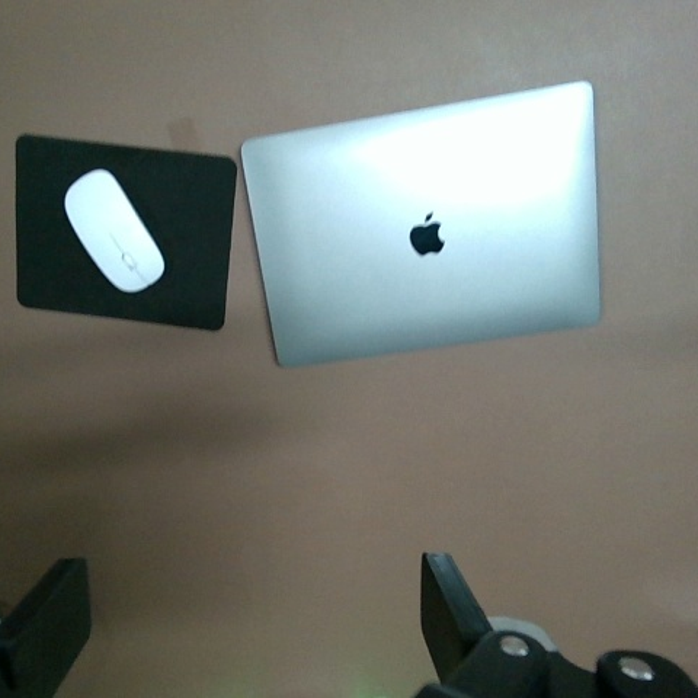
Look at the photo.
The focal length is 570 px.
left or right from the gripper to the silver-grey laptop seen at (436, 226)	right
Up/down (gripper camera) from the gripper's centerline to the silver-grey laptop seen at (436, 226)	up
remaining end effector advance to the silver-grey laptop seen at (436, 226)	0.356 metres
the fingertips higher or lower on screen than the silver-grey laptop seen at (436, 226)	lower
